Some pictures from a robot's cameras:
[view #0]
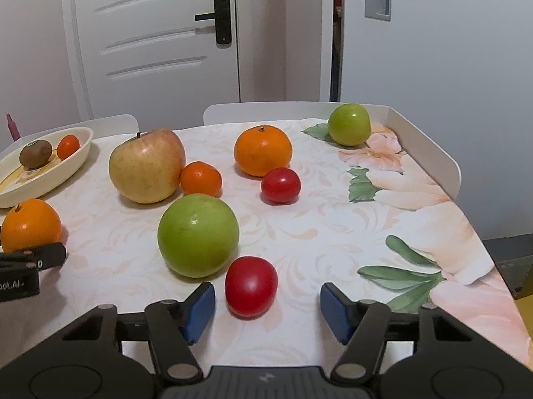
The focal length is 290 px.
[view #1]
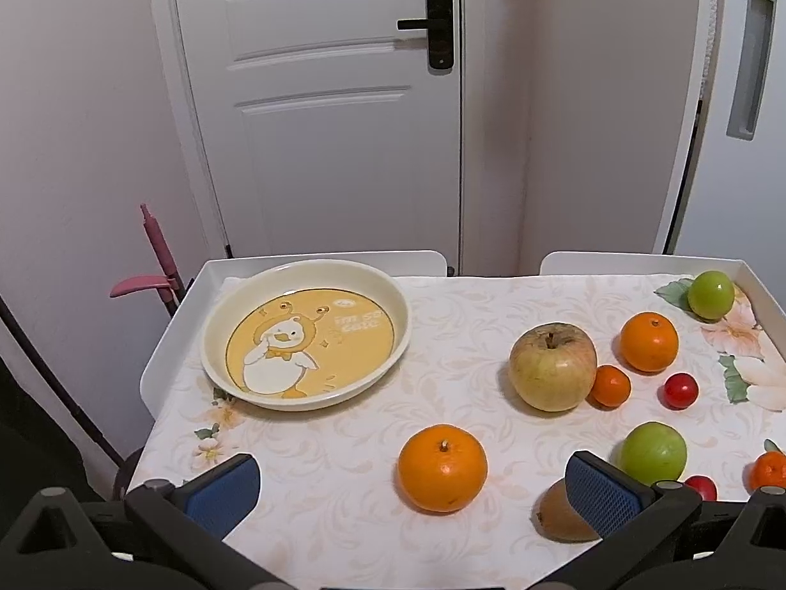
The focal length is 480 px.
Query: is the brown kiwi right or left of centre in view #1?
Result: right
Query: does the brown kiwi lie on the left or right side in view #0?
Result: left
